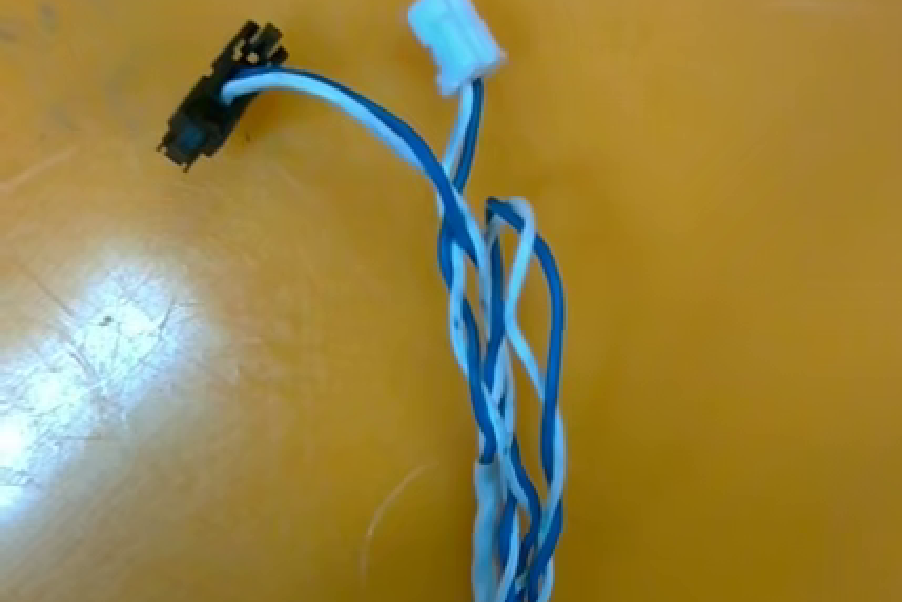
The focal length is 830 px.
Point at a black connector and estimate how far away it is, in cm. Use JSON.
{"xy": [200, 118], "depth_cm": 7.1}
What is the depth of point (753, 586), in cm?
9.2
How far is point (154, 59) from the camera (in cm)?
8.0
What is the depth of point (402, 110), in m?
0.080
